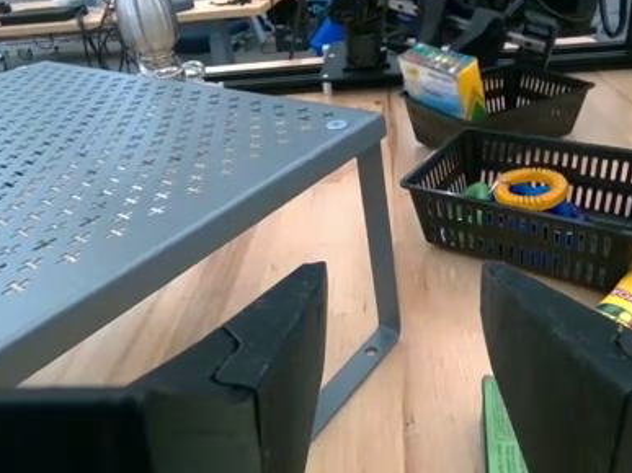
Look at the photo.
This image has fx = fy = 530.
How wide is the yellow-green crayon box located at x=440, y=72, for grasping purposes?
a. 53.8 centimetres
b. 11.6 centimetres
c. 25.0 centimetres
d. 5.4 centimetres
d.
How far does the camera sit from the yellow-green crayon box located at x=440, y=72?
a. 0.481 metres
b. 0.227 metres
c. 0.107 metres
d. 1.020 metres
a.
